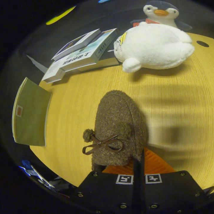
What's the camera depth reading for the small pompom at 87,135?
~15.1cm
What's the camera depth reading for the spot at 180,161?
~11.6cm
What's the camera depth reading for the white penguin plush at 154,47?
~12.4cm
